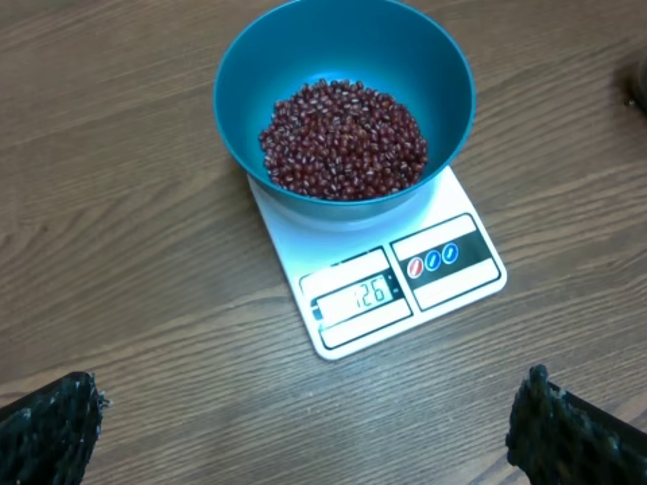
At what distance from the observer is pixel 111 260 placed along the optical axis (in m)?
0.348

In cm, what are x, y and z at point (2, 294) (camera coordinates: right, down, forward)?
(-25.5, 4.1, 33.8)

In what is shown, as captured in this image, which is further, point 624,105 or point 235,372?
point 624,105

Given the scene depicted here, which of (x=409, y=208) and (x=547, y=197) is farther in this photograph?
(x=547, y=197)

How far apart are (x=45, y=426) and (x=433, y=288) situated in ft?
0.909

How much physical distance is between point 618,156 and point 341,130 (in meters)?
0.244

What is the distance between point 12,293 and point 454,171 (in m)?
0.374

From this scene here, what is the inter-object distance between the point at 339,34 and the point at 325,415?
28.1cm

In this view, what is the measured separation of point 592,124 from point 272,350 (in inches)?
13.36

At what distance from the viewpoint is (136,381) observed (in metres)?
0.313

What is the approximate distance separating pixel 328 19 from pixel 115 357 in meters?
0.296

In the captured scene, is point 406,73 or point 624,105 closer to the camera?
point 406,73

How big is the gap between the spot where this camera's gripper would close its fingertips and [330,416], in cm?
22.6

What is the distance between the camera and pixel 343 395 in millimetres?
309

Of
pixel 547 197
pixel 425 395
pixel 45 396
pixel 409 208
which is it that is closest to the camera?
pixel 45 396

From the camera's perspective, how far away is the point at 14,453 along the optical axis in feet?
0.226

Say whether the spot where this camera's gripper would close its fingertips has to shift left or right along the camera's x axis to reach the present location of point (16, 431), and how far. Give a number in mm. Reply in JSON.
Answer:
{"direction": "left", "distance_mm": 47}

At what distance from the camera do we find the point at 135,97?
0.408 m

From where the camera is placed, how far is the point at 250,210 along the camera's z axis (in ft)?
1.190

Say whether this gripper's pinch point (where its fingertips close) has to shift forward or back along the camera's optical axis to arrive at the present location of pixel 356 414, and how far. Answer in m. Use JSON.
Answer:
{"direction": "forward", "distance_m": 0.209}

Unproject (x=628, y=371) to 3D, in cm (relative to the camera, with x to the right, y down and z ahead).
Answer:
(21.8, 9.2, 31.4)

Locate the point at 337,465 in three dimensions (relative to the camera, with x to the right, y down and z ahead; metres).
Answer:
(0.009, 0.150, 0.293)

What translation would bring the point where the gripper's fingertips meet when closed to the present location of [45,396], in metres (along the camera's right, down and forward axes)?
(-0.047, -0.006, -0.017)

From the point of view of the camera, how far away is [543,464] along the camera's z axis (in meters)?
0.088

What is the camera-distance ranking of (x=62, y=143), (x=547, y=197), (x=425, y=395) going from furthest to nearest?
(x=62, y=143) → (x=547, y=197) → (x=425, y=395)

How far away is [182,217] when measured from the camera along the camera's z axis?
1.185 feet

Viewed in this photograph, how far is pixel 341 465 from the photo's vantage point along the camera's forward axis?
0.960 feet
